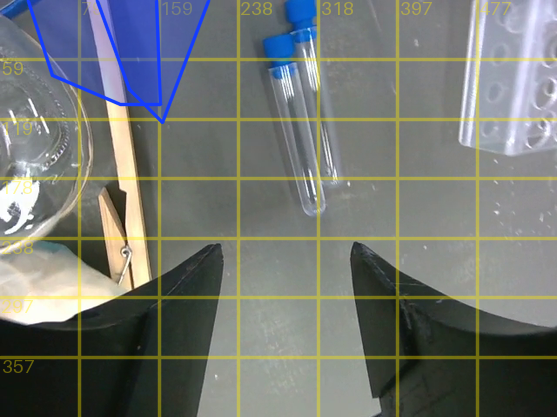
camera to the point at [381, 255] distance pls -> 210 millimetres
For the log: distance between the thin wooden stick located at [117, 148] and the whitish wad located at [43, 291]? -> 64 millimetres
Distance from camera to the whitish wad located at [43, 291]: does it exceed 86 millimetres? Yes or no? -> Yes
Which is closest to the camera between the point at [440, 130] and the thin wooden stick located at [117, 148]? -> The thin wooden stick located at [117, 148]
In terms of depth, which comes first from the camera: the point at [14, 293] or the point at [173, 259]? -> The point at [14, 293]
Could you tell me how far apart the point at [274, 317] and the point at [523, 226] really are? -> 183 millimetres
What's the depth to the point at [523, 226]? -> 234 millimetres
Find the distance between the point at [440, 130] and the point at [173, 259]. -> 163 millimetres
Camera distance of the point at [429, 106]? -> 184 millimetres
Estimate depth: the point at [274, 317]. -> 206 millimetres
